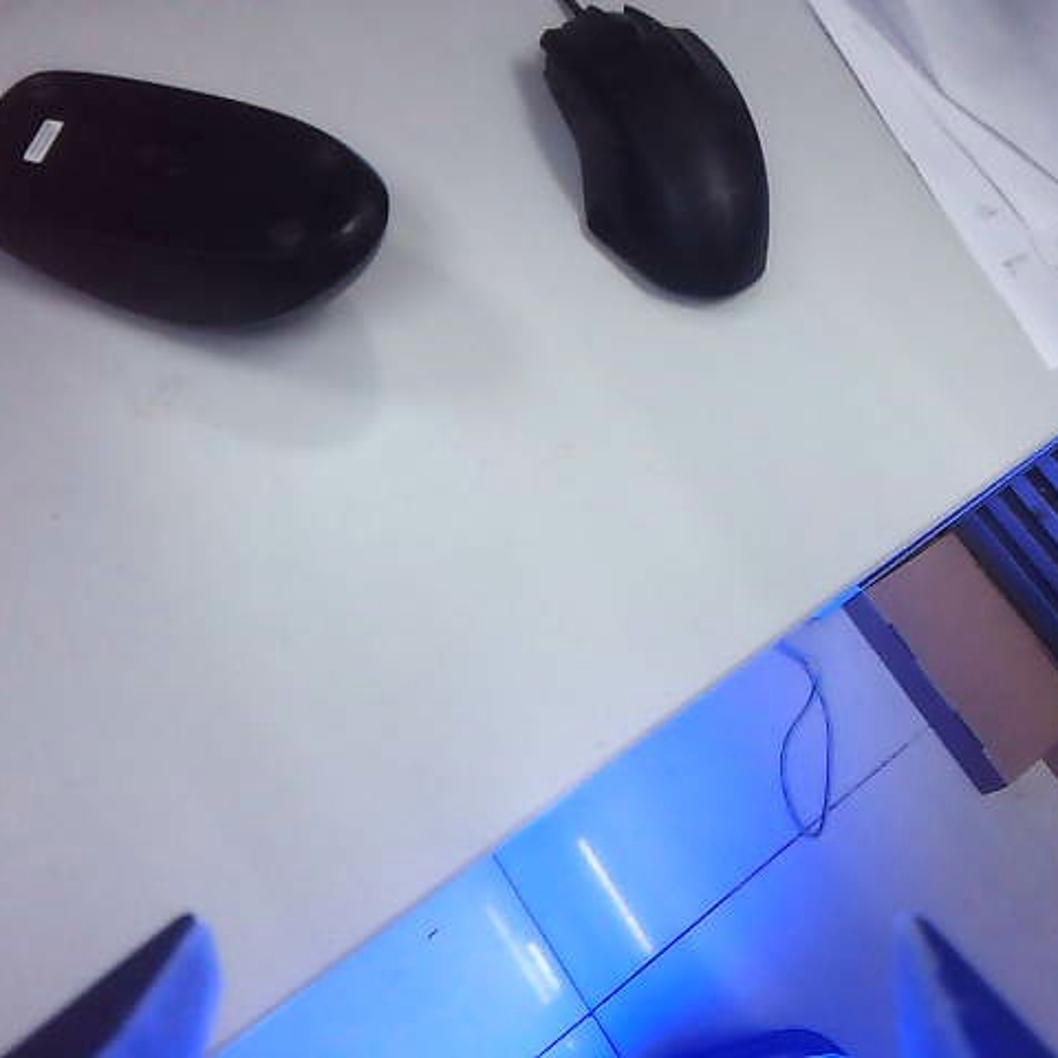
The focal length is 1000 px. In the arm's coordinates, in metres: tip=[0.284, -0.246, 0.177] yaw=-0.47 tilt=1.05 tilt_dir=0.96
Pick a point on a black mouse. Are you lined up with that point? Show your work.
Black mouse: at (655, 111)
Going straight down, the gripper lands at: (430, 1036)
Error right in the image ≈ 0.033 m
Error up in the image ≈ 0.266 m
Image right, in the arm's axes = (cos(yaw), sin(yaw)) = (cos(-0.47), sin(-0.47)) = (0.892, -0.453)
Image up, in the arm's axes = (-sin(yaw), cos(yaw)) = (0.453, 0.892)
Move = error right · image right + error up · image up = 0.033 · (0.892, -0.453) + 0.266 · (0.453, 0.892) = (0.150, 0.222) m
New position = tip + move = (0.284, -0.246) + (0.150, 0.222) = (0.434, -0.024) m
Distance to move = √(0.150² + 0.222²) = 0.268 m
Lined up (within 0.02 m)? 0.268 ≥ 0.02, so no
